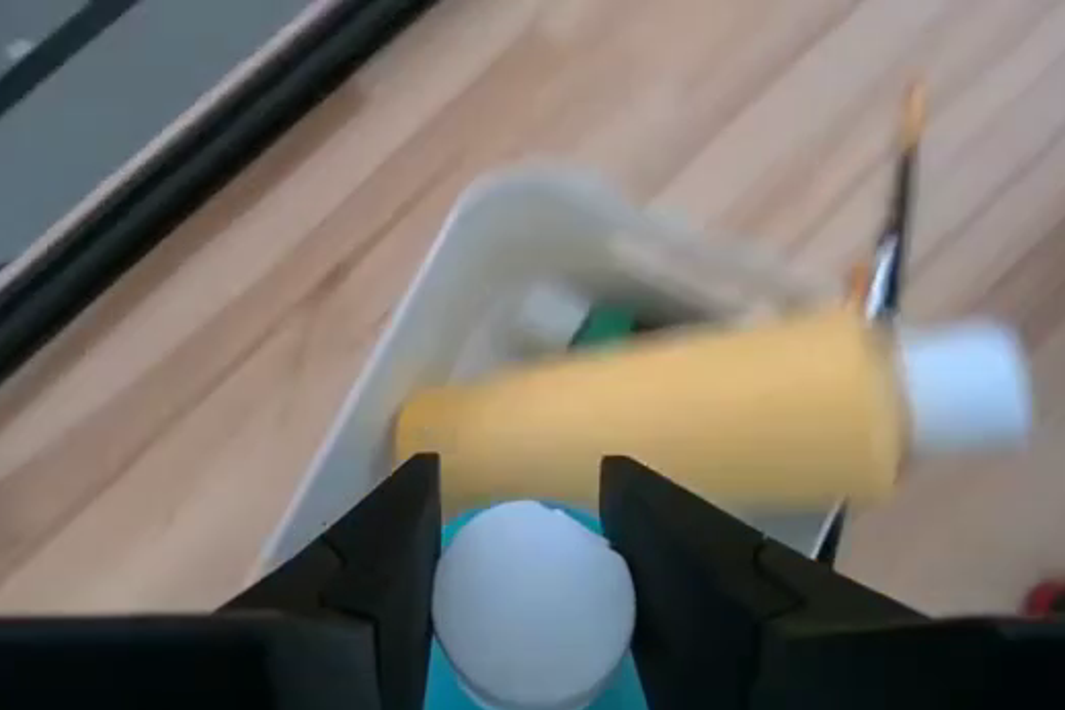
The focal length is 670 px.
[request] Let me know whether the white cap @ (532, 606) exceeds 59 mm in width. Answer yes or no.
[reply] no
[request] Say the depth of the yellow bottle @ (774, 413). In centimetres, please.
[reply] 16.2 cm
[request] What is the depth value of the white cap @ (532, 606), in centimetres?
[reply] 8.8 cm
